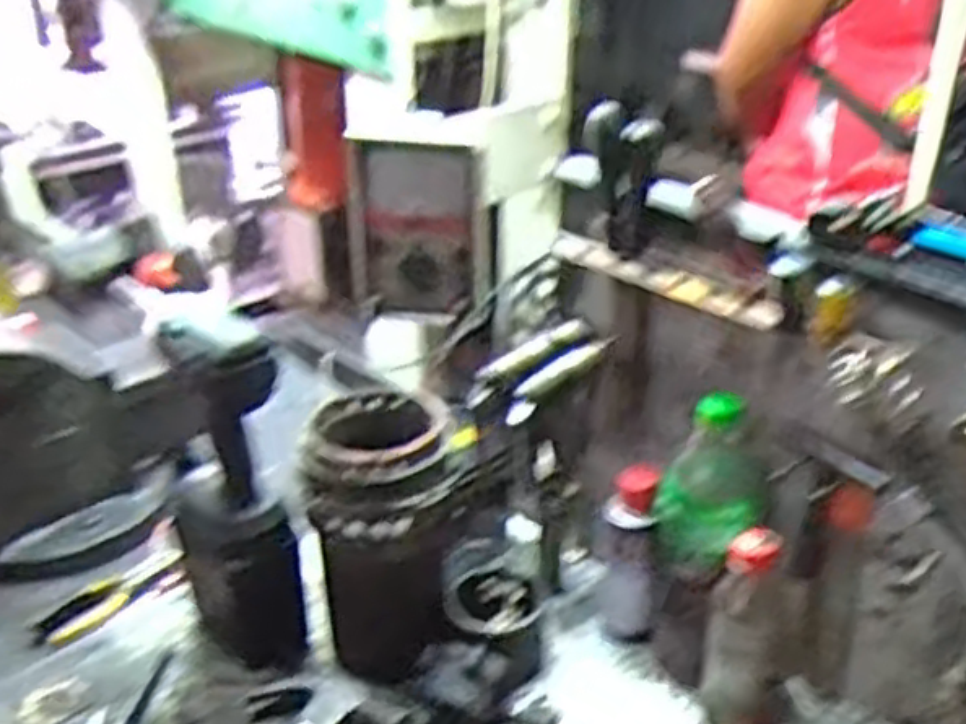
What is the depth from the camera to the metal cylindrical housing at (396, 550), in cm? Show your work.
Edges: (389, 388), (389, 683)
Actual size parallel to the image plane ≈ 25.9 cm
Apparent size = 683 - 388 = 295 px
Focal length ≈ 1040 px
Distance from the camera = focal length * actual size / apparent size = 1040 * 25.9 / 295 = 91.3 cm
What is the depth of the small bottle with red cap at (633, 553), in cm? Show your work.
Edges: (630, 465), (625, 643)
Actual size parallel to the image plane ≈ 15.9 cm
Apparent size = sqrt((630 - 625)^2 + (643 - 465)^2) = 178 px
Distance from the camera = focal length * actual size / apparent size = 1040 * 15.9 / 178 = 92.9 cm
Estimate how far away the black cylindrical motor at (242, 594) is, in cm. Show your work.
Edges: (234, 511), (253, 671)
Actual size parallel to the image plane ≈ 14.6 cm
Apparent size = sqrt((253 - 234)^2 + (671 - 511)^2) = 161 px
Distance from the camera = focal length * actual size / apparent size = 1040 * 14.6 / 161 = 94.3 cm
